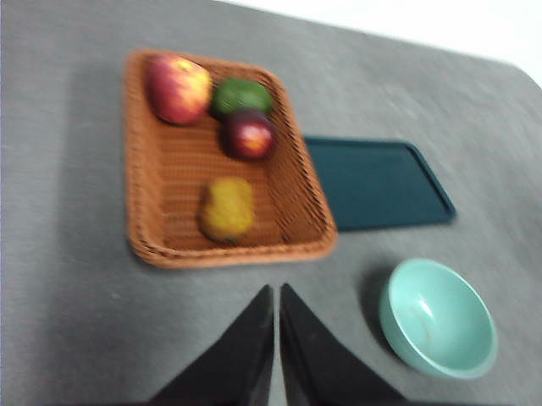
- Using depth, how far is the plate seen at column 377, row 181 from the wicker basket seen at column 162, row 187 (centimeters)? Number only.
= 30.7
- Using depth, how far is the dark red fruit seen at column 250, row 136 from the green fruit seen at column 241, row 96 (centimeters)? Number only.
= 6.6
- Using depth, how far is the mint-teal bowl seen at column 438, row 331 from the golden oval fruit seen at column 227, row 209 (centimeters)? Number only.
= 27.5
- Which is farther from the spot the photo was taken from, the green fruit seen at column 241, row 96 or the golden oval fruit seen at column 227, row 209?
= green fruit
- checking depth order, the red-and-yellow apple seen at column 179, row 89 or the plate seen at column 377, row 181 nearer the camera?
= red-and-yellow apple
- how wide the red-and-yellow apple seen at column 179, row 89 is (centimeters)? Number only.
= 7.2
